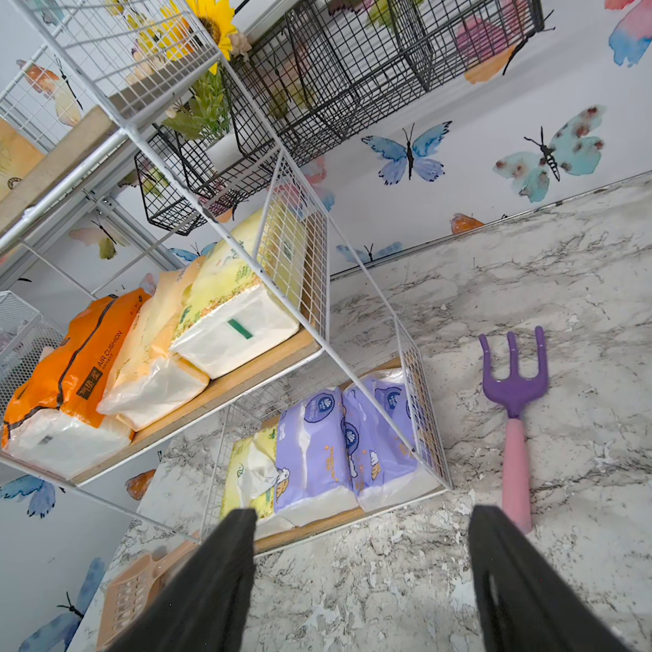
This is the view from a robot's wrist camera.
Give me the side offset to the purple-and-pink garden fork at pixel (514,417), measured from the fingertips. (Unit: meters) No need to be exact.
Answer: Right 0.17 metres.
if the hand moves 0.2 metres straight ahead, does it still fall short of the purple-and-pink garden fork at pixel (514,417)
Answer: Yes.
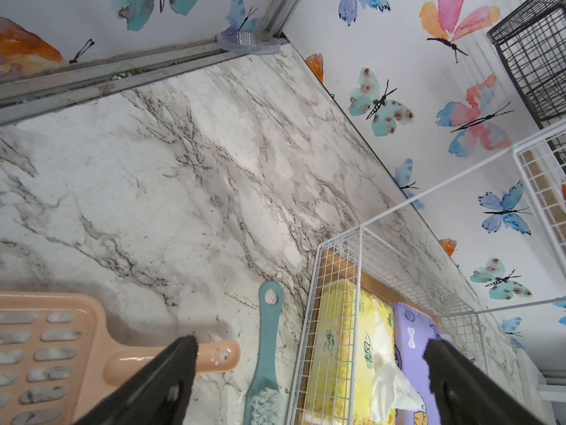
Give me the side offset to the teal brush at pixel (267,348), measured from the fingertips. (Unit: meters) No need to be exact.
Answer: Left 0.04 metres.
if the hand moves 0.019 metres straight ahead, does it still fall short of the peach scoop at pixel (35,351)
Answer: Yes.
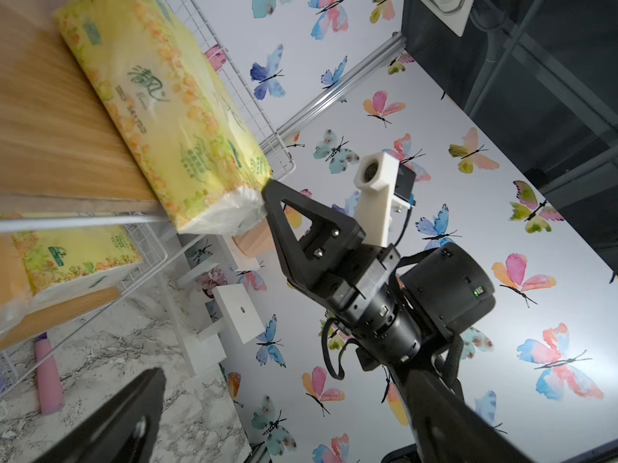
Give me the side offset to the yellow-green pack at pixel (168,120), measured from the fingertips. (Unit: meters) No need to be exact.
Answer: Left 0.06 metres.
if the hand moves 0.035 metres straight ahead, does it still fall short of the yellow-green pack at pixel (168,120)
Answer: Yes.
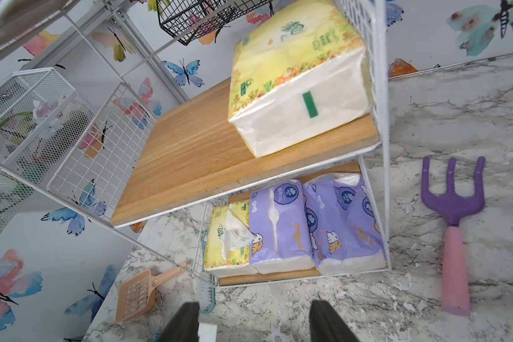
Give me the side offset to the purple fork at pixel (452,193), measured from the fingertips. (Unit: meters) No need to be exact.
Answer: Right 0.30 metres.
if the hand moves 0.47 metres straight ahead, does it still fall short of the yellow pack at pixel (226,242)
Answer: No.
